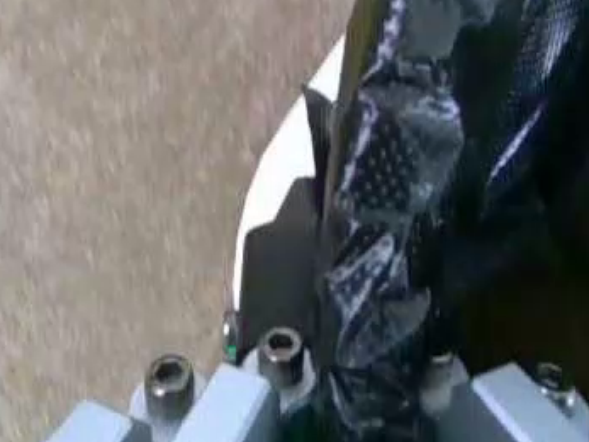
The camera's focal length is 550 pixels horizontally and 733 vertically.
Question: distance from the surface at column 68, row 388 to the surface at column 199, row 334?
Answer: 0.073 m

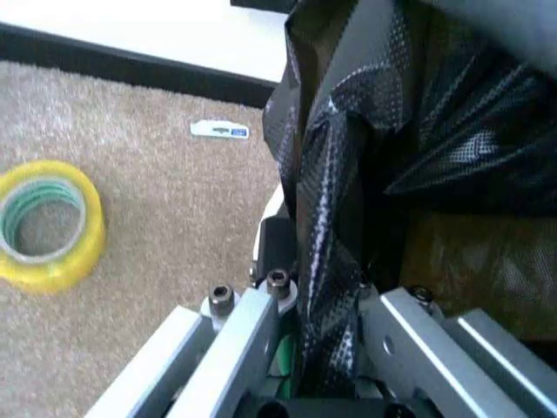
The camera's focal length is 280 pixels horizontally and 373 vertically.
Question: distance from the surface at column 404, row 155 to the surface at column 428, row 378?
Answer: 0.064 m

